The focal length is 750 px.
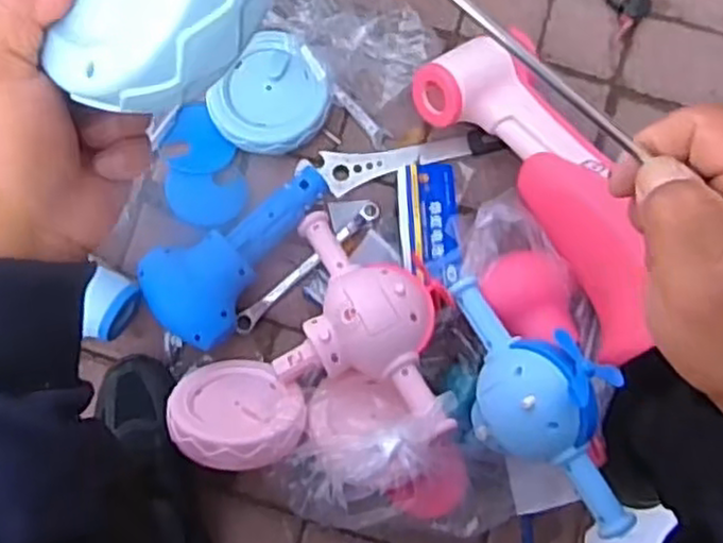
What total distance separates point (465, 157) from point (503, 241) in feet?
0.407

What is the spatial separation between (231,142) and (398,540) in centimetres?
49.0

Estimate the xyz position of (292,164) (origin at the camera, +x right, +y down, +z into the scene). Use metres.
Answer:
(-0.084, -0.130, 0.904)

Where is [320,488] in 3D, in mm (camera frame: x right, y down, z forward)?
(-41, 215, 745)

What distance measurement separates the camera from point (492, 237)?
2.778 ft

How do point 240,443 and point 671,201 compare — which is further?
point 240,443

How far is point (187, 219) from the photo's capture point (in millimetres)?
855

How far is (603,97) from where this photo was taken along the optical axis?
947 mm

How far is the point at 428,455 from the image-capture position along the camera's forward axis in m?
0.765

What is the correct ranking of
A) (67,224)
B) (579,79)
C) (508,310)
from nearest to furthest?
(67,224) < (508,310) < (579,79)

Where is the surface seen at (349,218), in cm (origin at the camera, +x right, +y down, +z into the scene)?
(-1.4, -6.3, 88.7)

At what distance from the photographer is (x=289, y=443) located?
29.78 inches

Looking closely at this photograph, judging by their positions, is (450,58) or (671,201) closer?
(671,201)

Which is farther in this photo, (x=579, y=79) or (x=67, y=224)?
(x=579, y=79)

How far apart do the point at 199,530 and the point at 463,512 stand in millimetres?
279

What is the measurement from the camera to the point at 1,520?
30.1 centimetres

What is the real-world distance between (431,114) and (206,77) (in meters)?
0.591

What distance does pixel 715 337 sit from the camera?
285 millimetres

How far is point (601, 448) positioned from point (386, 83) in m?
0.477

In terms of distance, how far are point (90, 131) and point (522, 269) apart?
0.564m

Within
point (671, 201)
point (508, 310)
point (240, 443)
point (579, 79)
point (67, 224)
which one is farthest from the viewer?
point (579, 79)

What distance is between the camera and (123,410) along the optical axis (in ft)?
2.640

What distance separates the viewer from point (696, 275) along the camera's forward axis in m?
0.278
